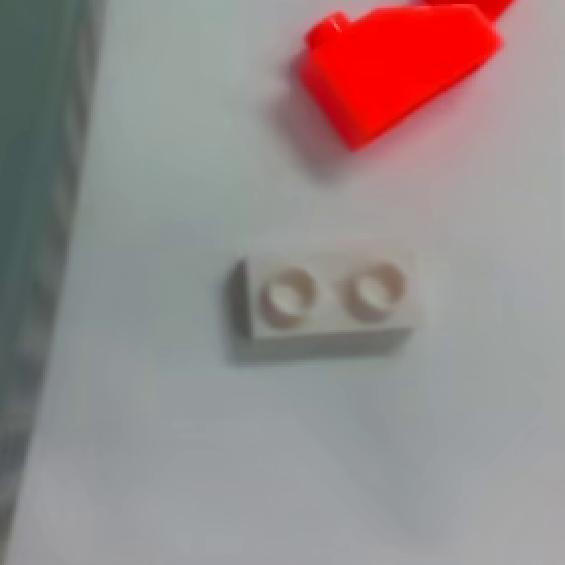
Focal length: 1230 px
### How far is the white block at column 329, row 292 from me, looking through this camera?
222mm.

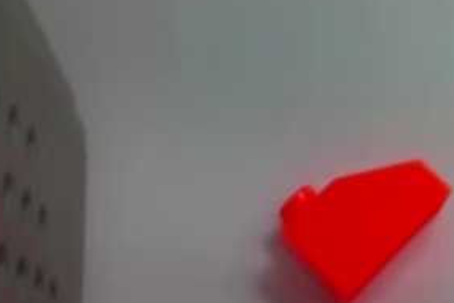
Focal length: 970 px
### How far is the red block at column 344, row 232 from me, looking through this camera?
198mm.

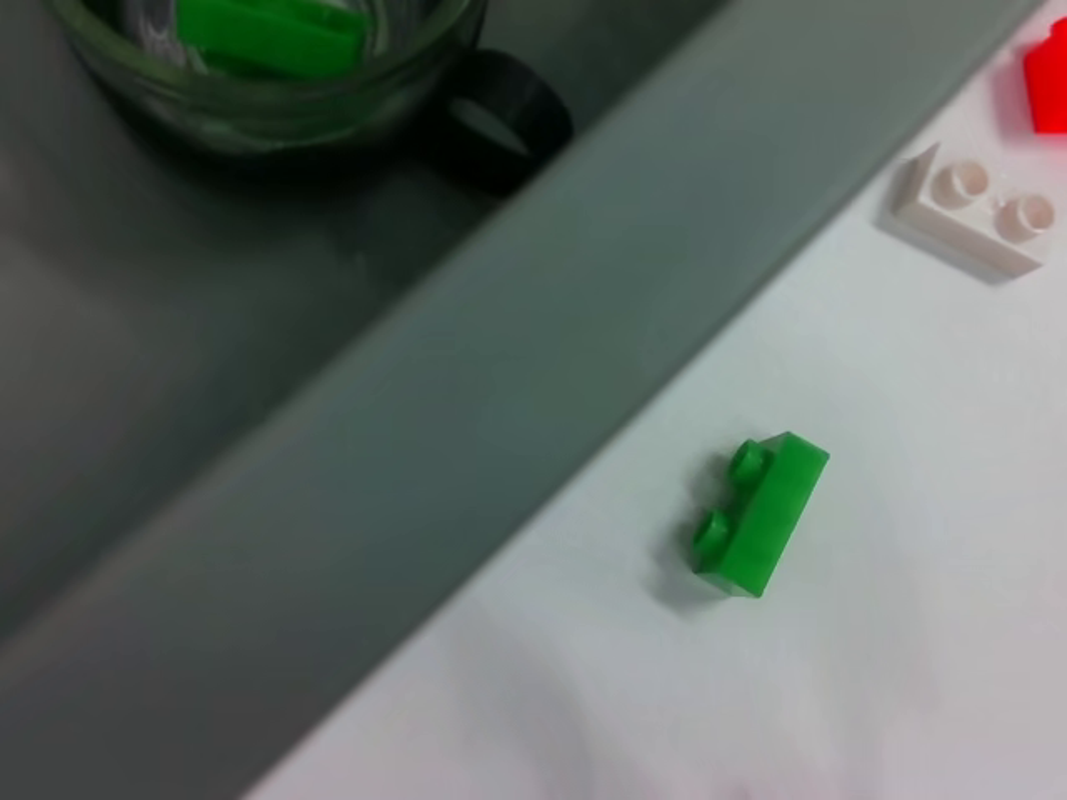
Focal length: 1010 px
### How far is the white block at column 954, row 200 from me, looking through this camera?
213mm.

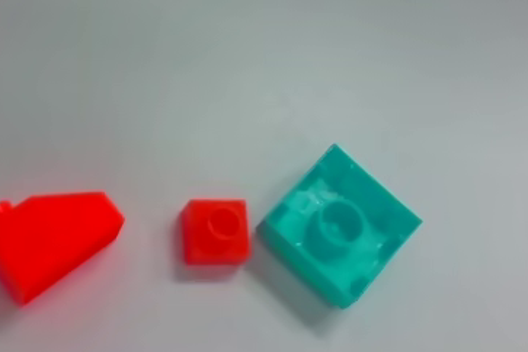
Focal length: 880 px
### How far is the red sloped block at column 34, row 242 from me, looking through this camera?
217mm.

